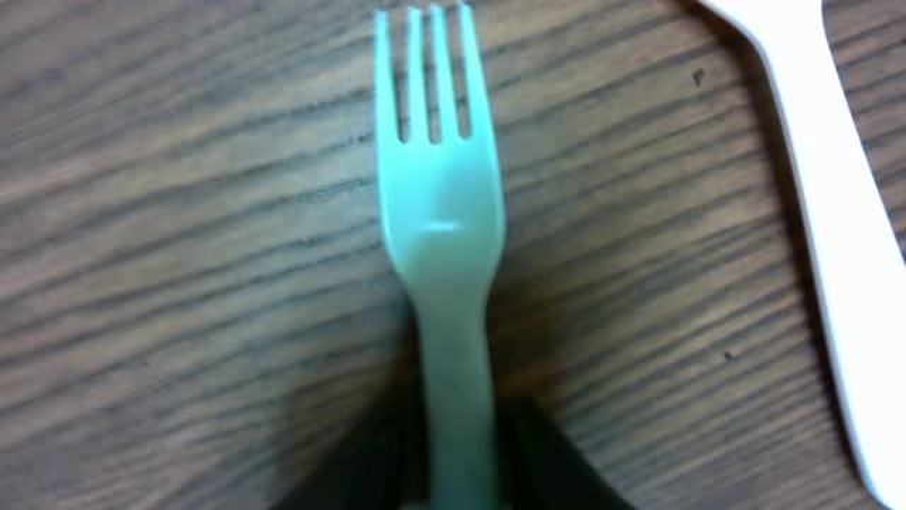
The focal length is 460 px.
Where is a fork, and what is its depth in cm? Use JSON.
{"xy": [439, 176], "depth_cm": 9.7}
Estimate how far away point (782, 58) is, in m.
0.094
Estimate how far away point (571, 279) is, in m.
0.100
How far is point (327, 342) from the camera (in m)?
0.098
